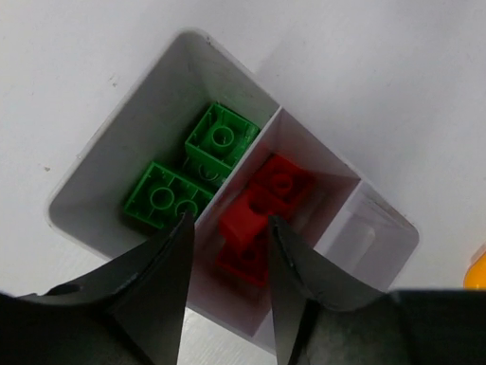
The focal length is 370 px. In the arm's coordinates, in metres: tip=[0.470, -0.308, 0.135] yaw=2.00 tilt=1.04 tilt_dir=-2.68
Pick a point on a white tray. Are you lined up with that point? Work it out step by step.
White tray: at (113, 151)
Going straight down, the gripper lands at: (240, 225)
Error right in the image ≈ -0.050 m
Error up in the image ≈ 0.028 m
Image right, in the arm's axes = (cos(yaw), sin(yaw)) = (cos(2.00), sin(2.00)) = (-0.416, 0.909)
Image up, in the arm's axes = (-sin(yaw), cos(yaw)) = (-0.909, -0.416)
Move = error right × image right + error up × image up = -0.050 × (-0.416, 0.909) + 0.028 × (-0.909, -0.416) = (-0.005, -0.057) m
New position = tip + move = (0.470, -0.308) + (-0.005, -0.057) = (0.465, -0.365) m
Distance to move = √((-0.005)² + (-0.057)²) = 0.057 m
Lined up (within 0.02 m)? 0.057 ≥ 0.02, so no
